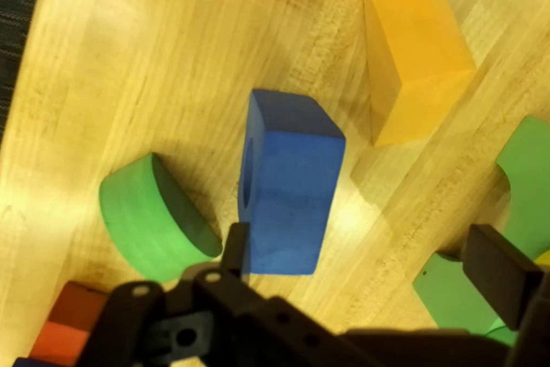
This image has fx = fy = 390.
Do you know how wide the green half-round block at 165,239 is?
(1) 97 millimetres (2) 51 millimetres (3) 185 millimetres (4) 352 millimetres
(2) 51 millimetres
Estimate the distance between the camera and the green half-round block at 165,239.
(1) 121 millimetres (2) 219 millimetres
(2) 219 millimetres
